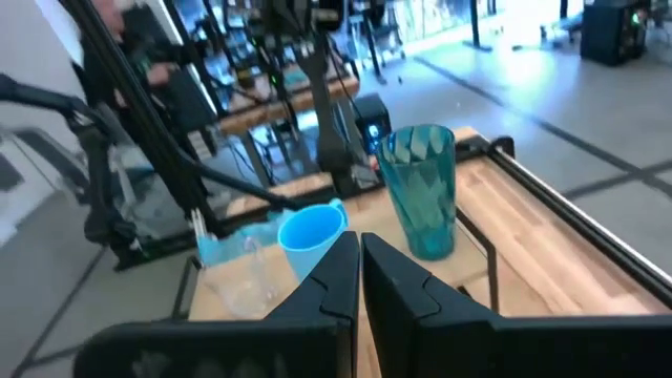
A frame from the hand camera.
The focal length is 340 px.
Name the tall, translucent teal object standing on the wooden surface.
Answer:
It is a teal tumbler.
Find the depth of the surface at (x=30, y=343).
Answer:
209 cm
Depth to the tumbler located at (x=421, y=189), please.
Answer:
37 cm
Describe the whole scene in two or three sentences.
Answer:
A black gripper points toward a light wooden tabletop holding a teal translucent tumbler, a light blue cup and a clear container. Behind them are black robot arms or stands, another wooden surface and some dark equipment. The floor is grey with dark lines, and a person in dark clothing is partly visible at the upper left.
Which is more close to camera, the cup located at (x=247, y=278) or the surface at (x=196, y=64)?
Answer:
the cup located at (x=247, y=278)
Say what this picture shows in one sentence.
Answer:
It shows a robot gripper's view of cups on a wooden table in a workspace with robotic equipment.
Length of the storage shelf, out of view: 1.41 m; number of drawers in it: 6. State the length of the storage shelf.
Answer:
1.41 m
